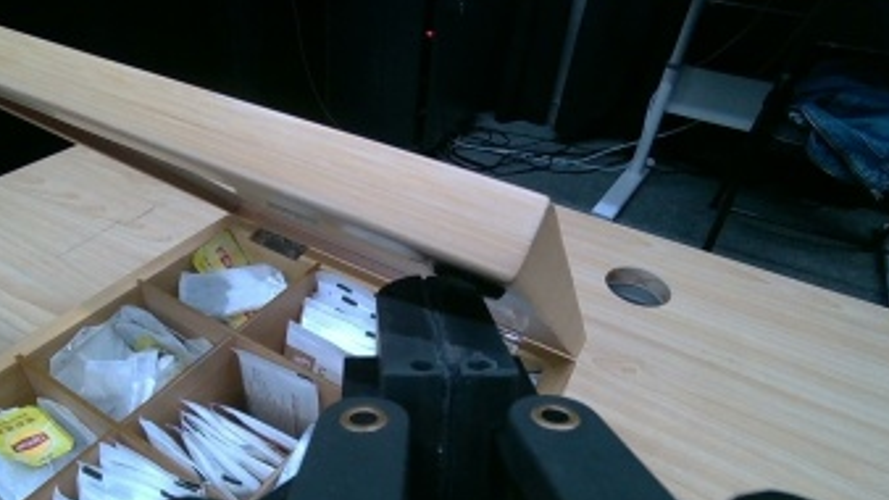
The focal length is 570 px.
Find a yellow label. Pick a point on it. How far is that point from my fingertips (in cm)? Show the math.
Where the fingertips would meet: pixel (423, 314), depth ≈ 11.2 cm
Yellow label: pixel (27, 438), depth ≈ 24.4 cm
Forward = object depth - fingertip depth = 24.4 - 11.2 = 13.2 cm
Right of the fingertips ≈ -15.9 cm
Down from the fingertips ≈ 6.1 cm
Straight-line distance = √(forward² + right² + down²) = √(13.2² + (-15.9)² + 6.1²) = 21.5 cm
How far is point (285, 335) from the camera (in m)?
0.308
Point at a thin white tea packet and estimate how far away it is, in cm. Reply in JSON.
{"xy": [224, 293], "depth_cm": 32.4}
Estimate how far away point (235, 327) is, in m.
0.285
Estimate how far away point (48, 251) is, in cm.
44.9
